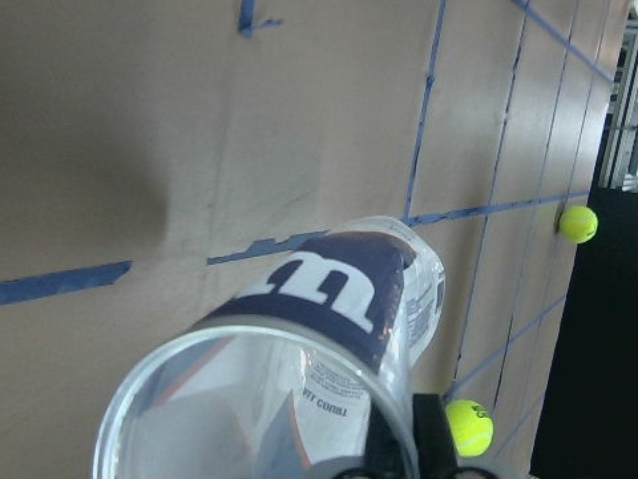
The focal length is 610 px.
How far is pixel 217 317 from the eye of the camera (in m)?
0.155

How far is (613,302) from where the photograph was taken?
1464mm

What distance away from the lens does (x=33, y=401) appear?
276 mm

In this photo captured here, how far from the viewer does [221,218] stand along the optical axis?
34.6 centimetres

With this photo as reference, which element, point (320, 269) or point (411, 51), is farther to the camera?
point (411, 51)

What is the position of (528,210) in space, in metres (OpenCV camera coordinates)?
(0.314, -0.043, 0.905)

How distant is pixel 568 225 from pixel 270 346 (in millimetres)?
1048

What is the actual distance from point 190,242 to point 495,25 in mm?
443

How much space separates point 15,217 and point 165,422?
12.2 centimetres

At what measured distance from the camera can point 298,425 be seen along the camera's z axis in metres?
0.202

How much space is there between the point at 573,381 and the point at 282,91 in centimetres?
137.7

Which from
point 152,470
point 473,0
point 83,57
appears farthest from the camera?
point 473,0

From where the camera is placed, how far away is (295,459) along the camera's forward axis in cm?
19.6

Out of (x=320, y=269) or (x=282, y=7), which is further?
(x=282, y=7)

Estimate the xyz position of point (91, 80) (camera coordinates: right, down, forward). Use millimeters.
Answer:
(-94, -66, 257)

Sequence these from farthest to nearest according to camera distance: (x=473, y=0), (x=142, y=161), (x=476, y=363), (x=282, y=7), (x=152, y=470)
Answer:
1. (x=476, y=363)
2. (x=473, y=0)
3. (x=282, y=7)
4. (x=142, y=161)
5. (x=152, y=470)

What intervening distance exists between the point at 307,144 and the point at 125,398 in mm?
266

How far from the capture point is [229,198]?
0.347 metres

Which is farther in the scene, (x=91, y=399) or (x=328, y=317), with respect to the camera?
(x=91, y=399)

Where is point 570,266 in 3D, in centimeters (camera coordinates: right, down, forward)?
(55.6, 6.1, 133.1)

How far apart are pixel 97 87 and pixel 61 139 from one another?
1.06 inches

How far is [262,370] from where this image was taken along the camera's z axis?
0.194 metres

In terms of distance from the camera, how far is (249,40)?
0.328 metres
